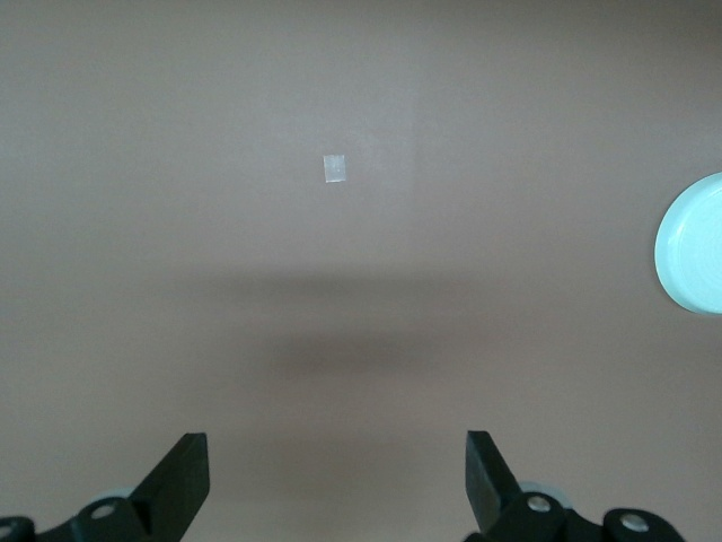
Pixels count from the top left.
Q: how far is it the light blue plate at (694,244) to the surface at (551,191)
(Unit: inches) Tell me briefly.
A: Straight line: 7.3 inches.
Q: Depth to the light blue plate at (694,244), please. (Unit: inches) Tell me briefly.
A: 20.6 inches or so.
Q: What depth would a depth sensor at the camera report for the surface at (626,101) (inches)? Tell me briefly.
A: 20.0 inches.
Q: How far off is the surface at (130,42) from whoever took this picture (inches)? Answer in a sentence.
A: I'd say 18.7 inches.
